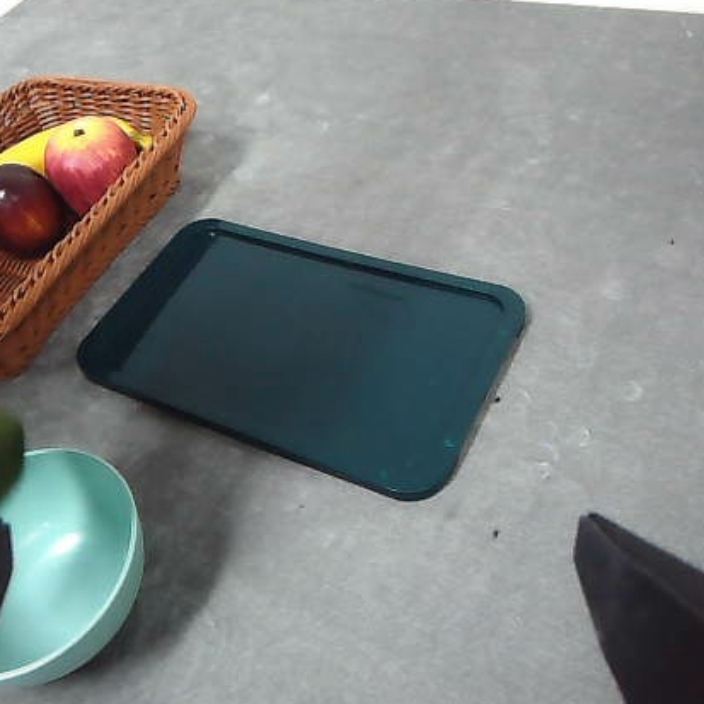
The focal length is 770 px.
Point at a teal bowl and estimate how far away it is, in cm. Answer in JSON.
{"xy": [69, 510], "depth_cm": 42.6}
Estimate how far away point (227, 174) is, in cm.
63.9
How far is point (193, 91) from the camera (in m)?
0.734
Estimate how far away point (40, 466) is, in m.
0.416
